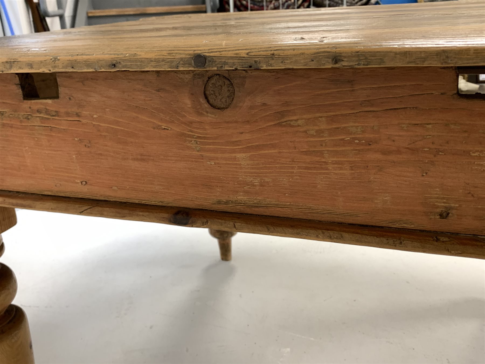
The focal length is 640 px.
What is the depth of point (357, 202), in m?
0.606
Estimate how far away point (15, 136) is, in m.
0.672
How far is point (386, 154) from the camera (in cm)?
58.7
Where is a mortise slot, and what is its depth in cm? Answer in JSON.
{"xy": [38, 86], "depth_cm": 71.9}
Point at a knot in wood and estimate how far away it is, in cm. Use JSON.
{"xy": [219, 92], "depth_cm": 60.4}
